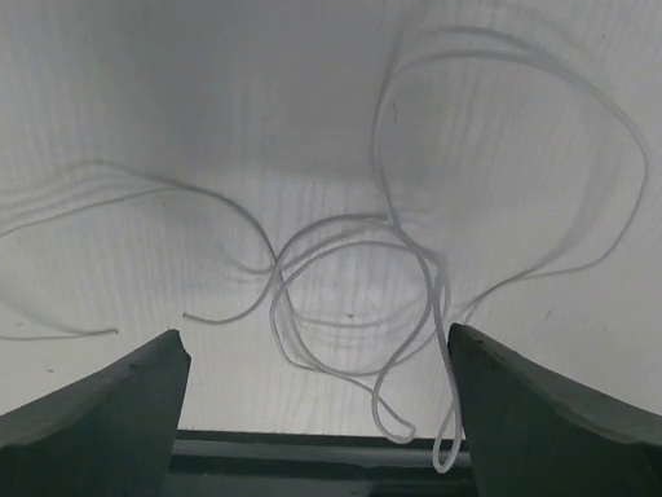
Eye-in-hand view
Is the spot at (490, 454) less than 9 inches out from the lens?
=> yes
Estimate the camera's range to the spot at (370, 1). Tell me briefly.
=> Estimated at 5.2 inches.
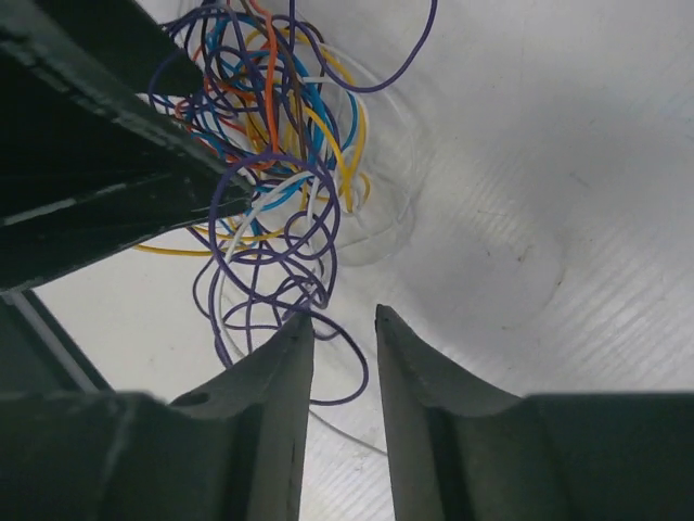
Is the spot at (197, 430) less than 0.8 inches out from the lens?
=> no
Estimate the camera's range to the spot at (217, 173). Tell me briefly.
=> Estimated at 5.0 inches.
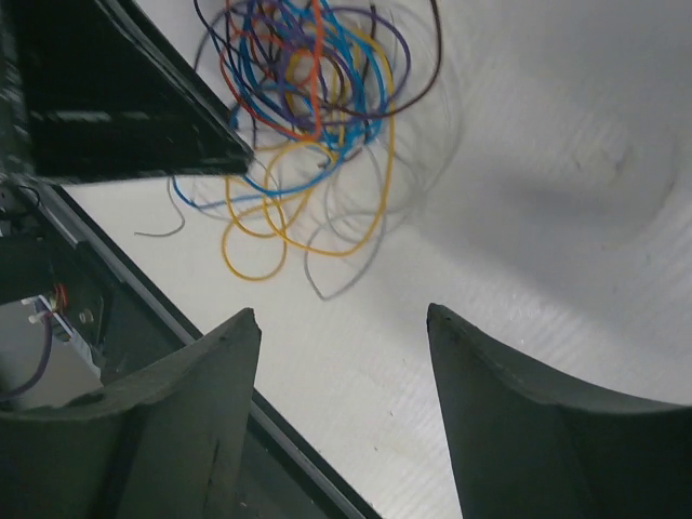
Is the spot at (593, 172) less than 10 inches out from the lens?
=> yes
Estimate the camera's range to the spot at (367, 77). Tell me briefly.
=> Estimated at 7.6 inches.
